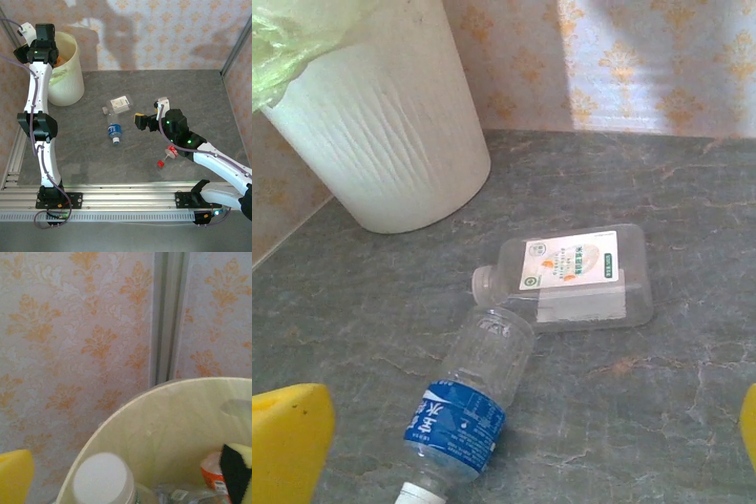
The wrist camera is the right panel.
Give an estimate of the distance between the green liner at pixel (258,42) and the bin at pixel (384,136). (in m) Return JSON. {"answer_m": 0.133}
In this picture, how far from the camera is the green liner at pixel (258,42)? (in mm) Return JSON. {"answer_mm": 375}
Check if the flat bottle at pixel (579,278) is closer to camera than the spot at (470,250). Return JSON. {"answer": true}
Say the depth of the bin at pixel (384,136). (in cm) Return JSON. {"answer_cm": 45.8}
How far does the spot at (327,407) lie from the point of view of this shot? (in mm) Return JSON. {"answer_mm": 96}
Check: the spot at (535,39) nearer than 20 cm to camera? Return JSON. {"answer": false}
